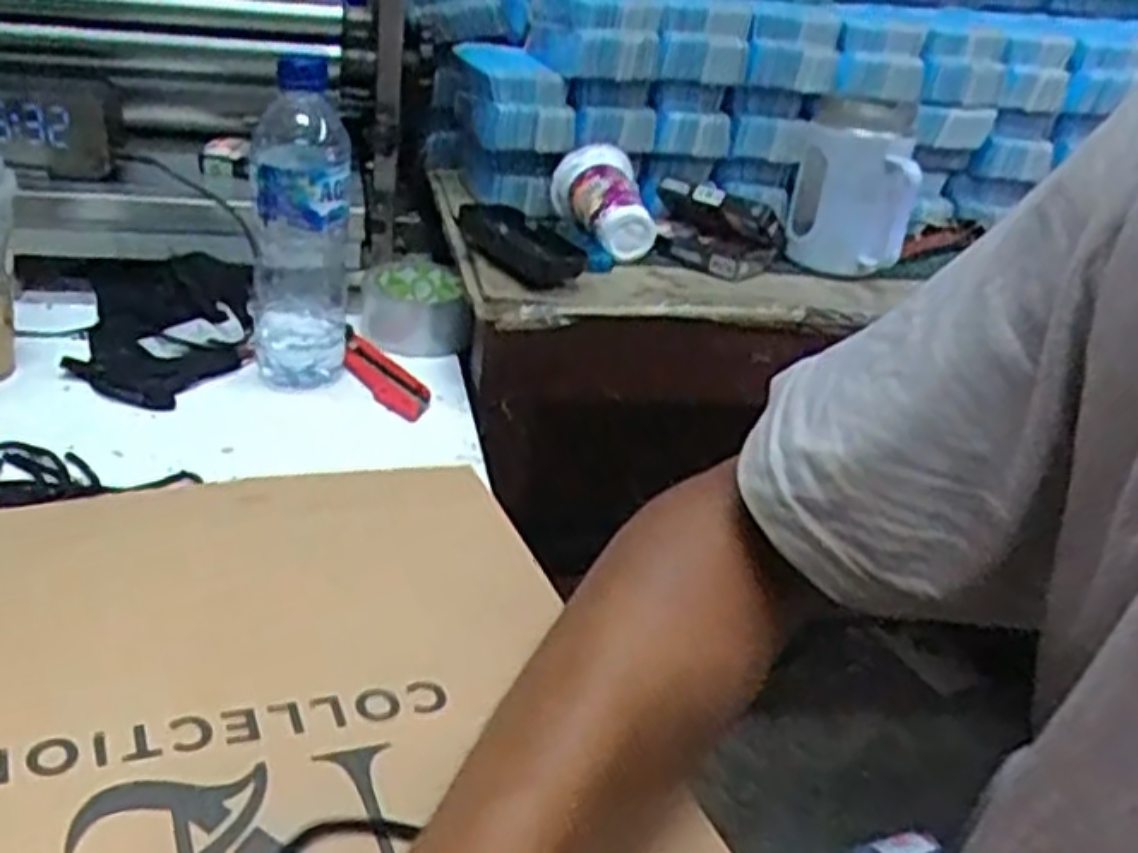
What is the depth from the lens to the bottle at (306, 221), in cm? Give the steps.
Opposite edges: (299, 56), (299, 389)
Physical span parallel to the image plane ≈ 22.9 cm
Span in the image = 389 − 56 = 333 px
Focal length ≈ 1050 px
Depth = focal length × physical span / span in the image = 1050 × 22.9 / 333 = 72.2 cm
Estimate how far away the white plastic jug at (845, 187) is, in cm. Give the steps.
Opposite edges: (853, 99), (853, 278)
Physical span parallel to the image plane ≈ 14.2 cm
Span in the image = 278 − 99 = 179 px
Depth = focal length × physical span / span in the image = 1050 × 14.2 / 179 = 83.3 cm
